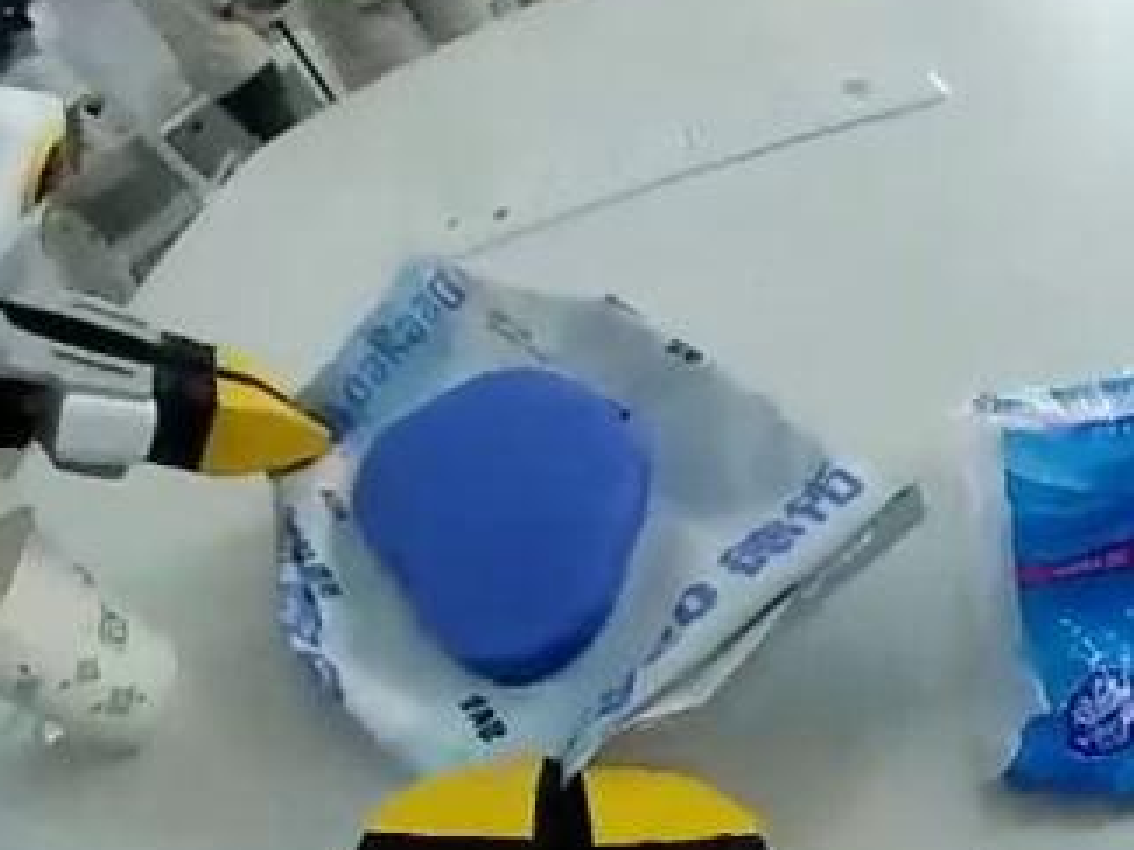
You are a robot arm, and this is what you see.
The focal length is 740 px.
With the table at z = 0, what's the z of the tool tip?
3.4 centimeters
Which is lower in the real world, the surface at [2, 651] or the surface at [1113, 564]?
The surface at [1113, 564]
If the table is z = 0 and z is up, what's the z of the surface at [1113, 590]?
2.0 centimeters
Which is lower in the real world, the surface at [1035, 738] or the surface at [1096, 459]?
The surface at [1035, 738]
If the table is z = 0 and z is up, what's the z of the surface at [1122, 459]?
4.7 centimeters
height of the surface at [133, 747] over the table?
0.0 centimeters
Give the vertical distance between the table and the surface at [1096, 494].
4.3 centimeters
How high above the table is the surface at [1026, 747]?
1.6 centimeters
